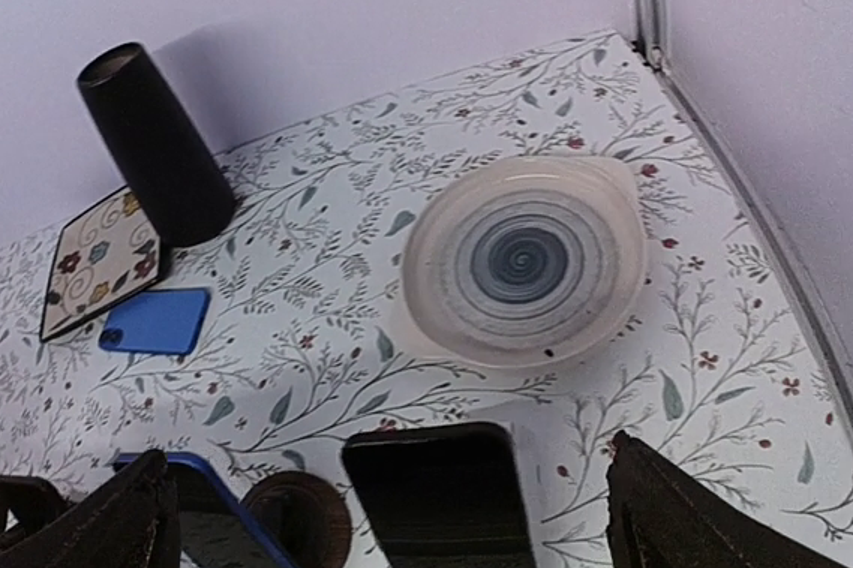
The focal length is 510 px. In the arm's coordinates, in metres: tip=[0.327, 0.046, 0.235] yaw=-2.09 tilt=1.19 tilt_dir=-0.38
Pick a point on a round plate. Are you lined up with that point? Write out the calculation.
Round plate: pixel (522, 267)
Spot straight below the gripper: (499, 533)
Error right in the image ≈ 0.027 m
Error up in the image ≈ 0.193 m
Image right, in the arm's axes = (cos(yaw), sin(yaw)) = (cos(-2.09), sin(-2.09)) = (-0.496, -0.868)
Image up, in the arm's axes = (-sin(yaw), cos(yaw)) = (0.868, -0.496)
Move = error right · image right + error up · image up = 0.027 · (-0.496, -0.868) + 0.193 · (0.868, -0.496) = (0.154, -0.119) m
Goal = tip + move = (0.327, 0.046) + (0.154, -0.119) = (0.481, -0.073) m
Length of the move = √(0.154² + (-0.119)²) = 0.195 m
Lined up (within 0.02 m)? 0.195 ≥ 0.02, so no
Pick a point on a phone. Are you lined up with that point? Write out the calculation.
Phone: pixel (159, 322)
Spot straight below the gripper: (499, 533)
Error right in the image ≈ -0.325 m
Error up in the image ≈ 0.218 m
Image right, in the arm's axes = (cos(yaw), sin(yaw)) = (cos(-2.09), sin(-2.09)) = (-0.496, -0.868)
Image up, in the arm's axes = (-sin(yaw), cos(yaw)) = (0.868, -0.496)
Move = error right · image right + error up · image up = -0.325 · (-0.496, -0.868) + 0.218 · (0.868, -0.496) = (0.350, 0.174) m
Goal = tip + move = (0.327, 0.046) + (0.350, 0.174) = (0.677, 0.220) m
Length of the move = √(0.350² + 0.174²) = 0.391 m
Lined up (within 0.02 m)? 0.391 ≥ 0.02, so no
